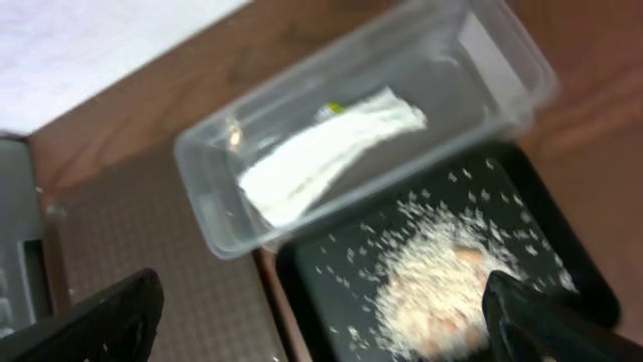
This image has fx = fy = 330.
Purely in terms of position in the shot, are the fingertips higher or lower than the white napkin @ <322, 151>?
Lower
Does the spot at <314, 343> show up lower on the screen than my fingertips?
Yes
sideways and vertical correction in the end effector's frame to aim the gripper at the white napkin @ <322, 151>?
0.2 cm to the right and 4.5 cm down
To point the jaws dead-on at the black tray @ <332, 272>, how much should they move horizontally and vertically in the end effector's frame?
1.3 cm to the right and 17.5 cm down
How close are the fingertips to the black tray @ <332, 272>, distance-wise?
28.0 cm
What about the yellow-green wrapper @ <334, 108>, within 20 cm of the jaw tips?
No
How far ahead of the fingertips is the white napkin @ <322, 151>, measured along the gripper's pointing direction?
25.4 cm
